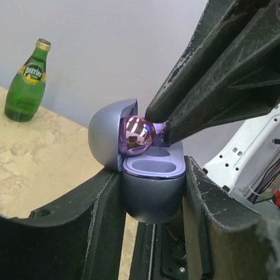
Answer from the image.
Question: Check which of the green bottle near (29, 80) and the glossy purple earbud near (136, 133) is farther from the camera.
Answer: green bottle

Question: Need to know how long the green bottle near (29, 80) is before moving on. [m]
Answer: 0.190

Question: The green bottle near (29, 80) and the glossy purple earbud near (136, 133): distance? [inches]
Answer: 20.6

